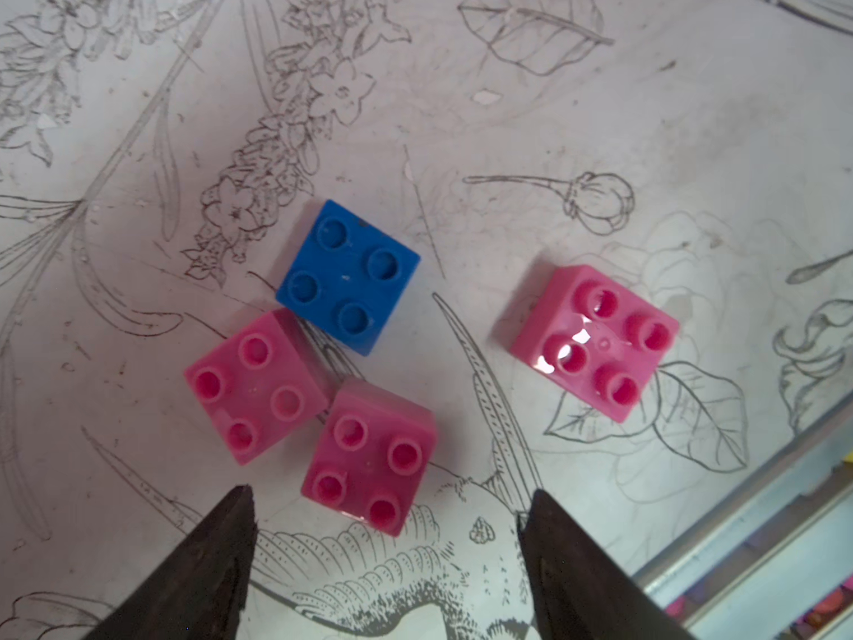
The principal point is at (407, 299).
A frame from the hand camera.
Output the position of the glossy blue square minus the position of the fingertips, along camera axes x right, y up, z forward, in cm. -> (-1.2, 5.7, 1.3)
